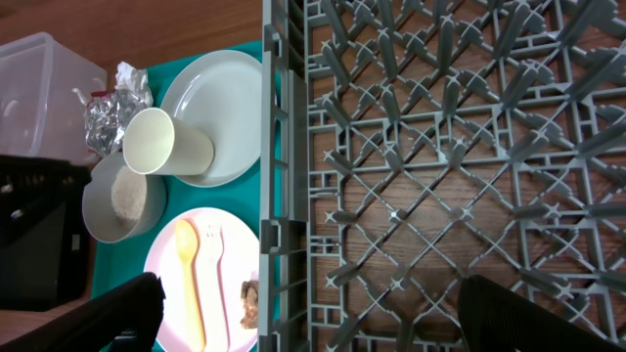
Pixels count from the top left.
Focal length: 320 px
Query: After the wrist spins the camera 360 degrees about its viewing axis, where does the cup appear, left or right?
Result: Left
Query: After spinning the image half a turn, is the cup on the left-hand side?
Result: No
